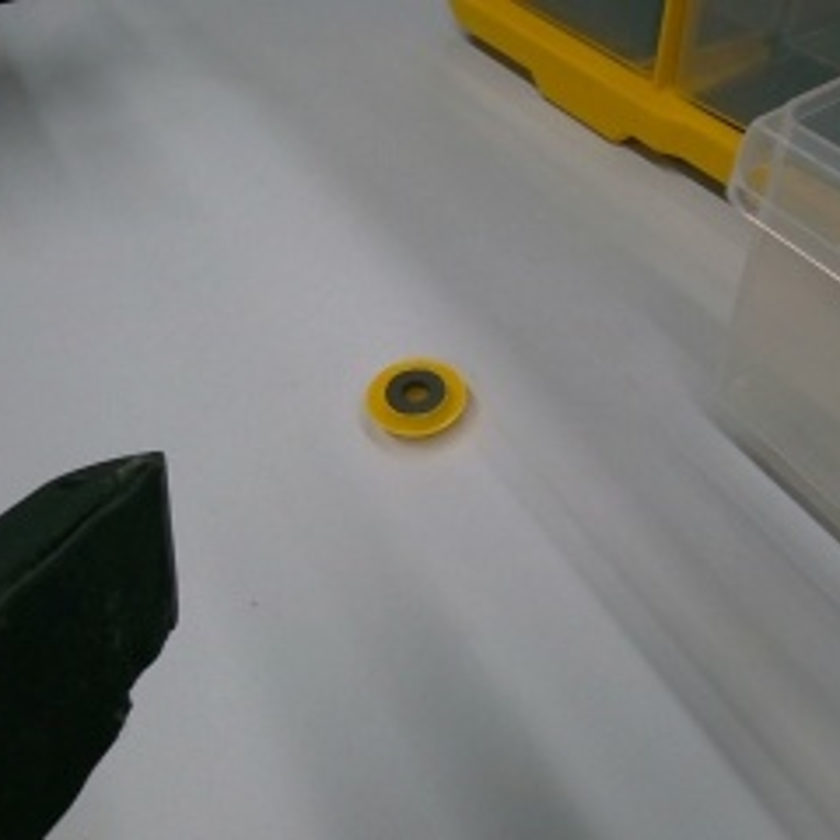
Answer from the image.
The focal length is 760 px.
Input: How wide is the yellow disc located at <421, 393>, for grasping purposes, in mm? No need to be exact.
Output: 29 mm.
